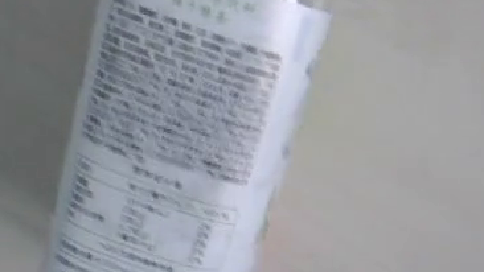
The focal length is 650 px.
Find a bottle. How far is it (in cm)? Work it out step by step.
Location: (213, 17)
Endpoints: (78, 102), (288, 145)
Size in the image = √((288 − 78)² + (145 − 102)²) = 214 px
Real size ≈ 5.9 cm
Depth = focal length × real size / size in the image = 650 × 5.9 / 214 = 17.9 cm
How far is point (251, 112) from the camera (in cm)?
17.4
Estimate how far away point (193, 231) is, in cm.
17.8
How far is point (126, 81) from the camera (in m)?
0.172
